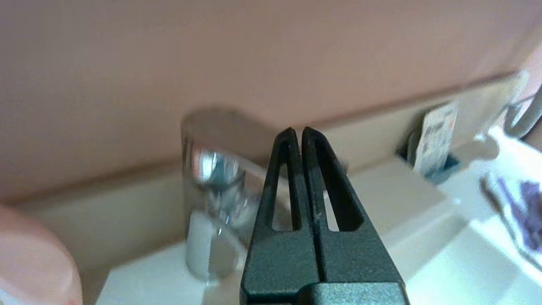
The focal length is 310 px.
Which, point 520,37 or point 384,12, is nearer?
point 384,12

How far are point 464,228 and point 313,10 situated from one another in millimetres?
300

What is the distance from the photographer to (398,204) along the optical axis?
1.202ft

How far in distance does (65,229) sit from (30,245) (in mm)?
68

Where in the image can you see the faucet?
(209, 199)

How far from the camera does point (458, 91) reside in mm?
448

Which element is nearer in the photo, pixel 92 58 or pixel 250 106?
pixel 92 58

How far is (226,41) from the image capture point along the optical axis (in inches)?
8.91

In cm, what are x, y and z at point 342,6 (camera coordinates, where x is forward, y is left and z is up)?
(26.1, -6.2, 12.5)

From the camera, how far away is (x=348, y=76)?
0.32 m

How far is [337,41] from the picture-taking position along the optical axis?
281 mm

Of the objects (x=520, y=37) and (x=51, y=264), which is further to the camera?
(x=520, y=37)

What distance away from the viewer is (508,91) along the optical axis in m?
0.53

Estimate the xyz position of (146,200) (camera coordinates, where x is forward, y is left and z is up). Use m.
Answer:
(0.263, 0.107, -0.041)

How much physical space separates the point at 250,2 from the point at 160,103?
0.10 metres

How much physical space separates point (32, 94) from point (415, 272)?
0.41m

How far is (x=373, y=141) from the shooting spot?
396mm

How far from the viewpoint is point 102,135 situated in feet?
0.72
